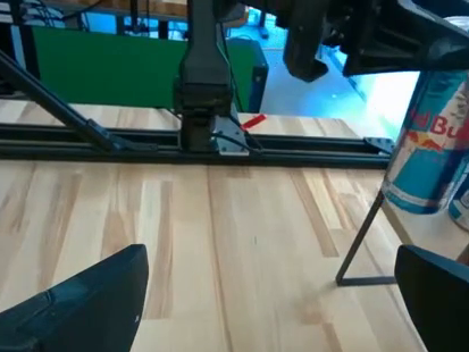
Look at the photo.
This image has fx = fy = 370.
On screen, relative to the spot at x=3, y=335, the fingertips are higher.
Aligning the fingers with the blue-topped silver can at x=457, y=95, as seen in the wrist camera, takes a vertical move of 4 centimetres up.
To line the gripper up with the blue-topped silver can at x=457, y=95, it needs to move 12 centimetres to the right.
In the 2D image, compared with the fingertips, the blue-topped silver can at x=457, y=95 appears higher.
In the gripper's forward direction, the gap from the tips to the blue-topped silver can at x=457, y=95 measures 14 centimetres.
